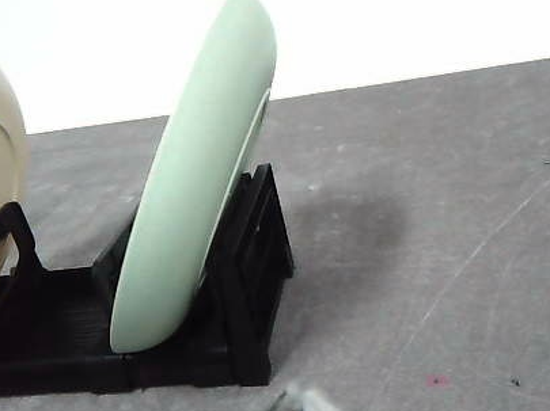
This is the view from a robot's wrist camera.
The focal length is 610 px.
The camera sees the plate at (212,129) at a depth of 0.244 meters.
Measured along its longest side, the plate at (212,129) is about 0.173 meters.
